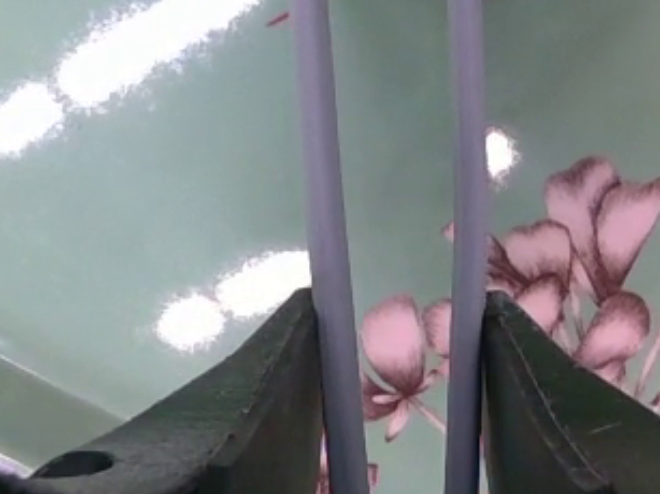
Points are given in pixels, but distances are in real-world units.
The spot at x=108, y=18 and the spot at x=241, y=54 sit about three centimetres from each other.
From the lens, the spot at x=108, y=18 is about seventeen centimetres away.
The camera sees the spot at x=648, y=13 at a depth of sixteen centimetres.
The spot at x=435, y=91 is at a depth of seventeen centimetres.
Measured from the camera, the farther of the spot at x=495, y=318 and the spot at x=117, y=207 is the spot at x=117, y=207.
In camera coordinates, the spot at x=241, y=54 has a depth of seventeen centimetres.
